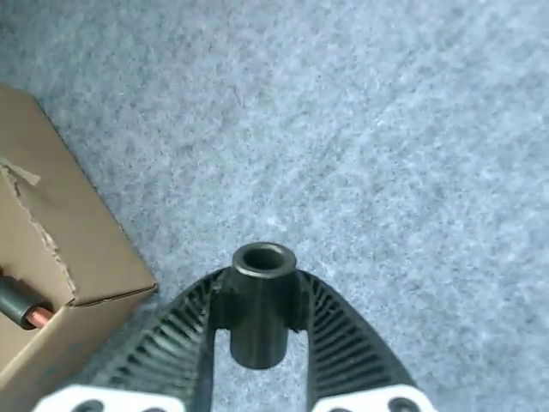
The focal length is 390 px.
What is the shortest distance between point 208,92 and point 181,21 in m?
0.042

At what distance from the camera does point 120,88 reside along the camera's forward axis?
0.213 m

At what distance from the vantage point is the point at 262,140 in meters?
0.180

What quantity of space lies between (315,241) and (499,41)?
105 millimetres

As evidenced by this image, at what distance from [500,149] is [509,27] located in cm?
4.6

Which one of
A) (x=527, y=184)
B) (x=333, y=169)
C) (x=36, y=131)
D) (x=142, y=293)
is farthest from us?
(x=36, y=131)

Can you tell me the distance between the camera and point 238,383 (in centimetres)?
18.0

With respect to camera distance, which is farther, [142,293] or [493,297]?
[142,293]

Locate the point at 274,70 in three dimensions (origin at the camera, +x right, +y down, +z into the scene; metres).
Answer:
(-0.005, -0.063, 0.179)

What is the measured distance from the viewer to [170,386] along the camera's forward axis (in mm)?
76

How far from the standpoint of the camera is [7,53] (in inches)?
9.84

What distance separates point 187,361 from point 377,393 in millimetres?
40

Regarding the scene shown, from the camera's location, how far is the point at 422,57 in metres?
0.156

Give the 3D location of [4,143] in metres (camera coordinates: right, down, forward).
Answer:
(-0.132, -0.030, 0.182)

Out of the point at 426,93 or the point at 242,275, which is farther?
the point at 426,93

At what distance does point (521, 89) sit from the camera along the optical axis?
0.142m

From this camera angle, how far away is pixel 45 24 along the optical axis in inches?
9.34

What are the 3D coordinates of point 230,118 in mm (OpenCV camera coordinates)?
(-26, -43, 187)

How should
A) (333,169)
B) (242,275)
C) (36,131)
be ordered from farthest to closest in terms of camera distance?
(36,131) → (333,169) → (242,275)

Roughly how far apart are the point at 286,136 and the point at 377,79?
0.045 meters

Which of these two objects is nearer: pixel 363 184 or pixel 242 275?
pixel 242 275

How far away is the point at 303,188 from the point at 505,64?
0.091 meters

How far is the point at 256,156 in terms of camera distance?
0.181m
